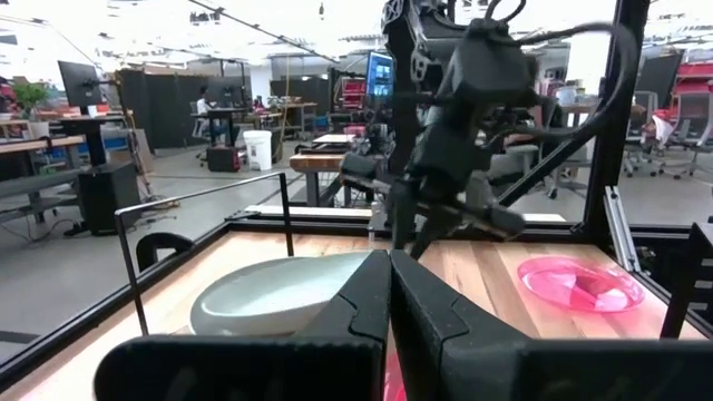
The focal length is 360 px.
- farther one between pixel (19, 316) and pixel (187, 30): Pixel (187, 30)
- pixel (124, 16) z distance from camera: 4.37 meters
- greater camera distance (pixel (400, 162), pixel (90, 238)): Pixel (90, 238)
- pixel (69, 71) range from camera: 3.27 meters
